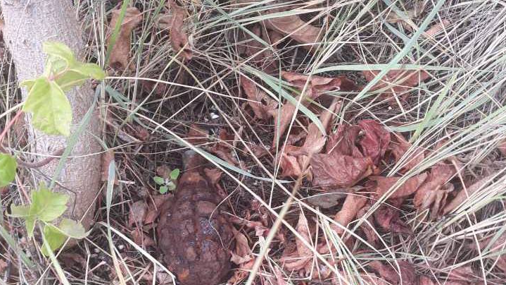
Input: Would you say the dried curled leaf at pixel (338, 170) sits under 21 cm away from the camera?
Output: no
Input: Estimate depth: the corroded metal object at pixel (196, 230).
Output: approximately 50.9 cm
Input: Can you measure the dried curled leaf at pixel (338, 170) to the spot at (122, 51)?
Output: approximately 21.1 cm
